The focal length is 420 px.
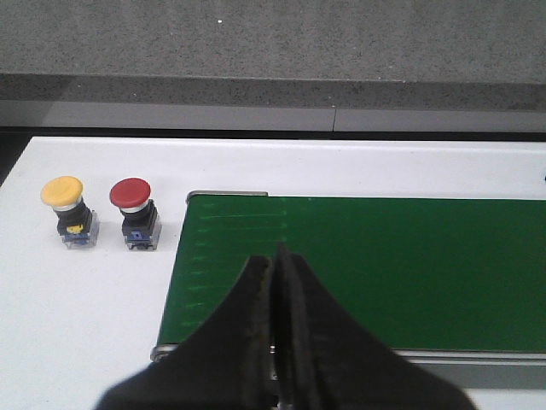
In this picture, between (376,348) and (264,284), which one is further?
(264,284)

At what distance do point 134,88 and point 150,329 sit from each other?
29.3 cm

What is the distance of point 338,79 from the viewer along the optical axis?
50.8 cm

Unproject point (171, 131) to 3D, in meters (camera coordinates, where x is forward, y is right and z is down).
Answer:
(0.578, -0.140, -0.076)

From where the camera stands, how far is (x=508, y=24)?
0.610 m

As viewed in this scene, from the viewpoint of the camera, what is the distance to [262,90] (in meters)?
0.520

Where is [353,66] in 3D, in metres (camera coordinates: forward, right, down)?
(0.528, 0.100, -0.151)

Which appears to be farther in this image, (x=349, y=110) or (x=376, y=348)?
(x=349, y=110)

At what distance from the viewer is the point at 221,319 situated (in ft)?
0.263

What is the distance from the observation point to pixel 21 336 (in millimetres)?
379

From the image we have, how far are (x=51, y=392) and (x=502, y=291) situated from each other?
1.231 ft

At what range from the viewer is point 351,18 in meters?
0.625

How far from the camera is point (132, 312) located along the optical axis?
0.397m

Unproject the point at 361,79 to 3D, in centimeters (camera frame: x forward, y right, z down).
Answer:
(50.7, 10.6, -12.8)

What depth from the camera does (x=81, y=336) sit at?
379 millimetres

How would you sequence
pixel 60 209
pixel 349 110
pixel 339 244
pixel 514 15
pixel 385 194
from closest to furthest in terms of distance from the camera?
pixel 339 244
pixel 60 209
pixel 385 194
pixel 349 110
pixel 514 15

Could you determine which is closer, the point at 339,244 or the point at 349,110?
the point at 339,244

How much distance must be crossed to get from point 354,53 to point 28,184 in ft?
1.446

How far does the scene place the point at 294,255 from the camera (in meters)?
0.116

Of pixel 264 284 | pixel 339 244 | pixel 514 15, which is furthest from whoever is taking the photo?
pixel 514 15

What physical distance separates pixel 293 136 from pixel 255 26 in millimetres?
171

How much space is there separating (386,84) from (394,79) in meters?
0.011
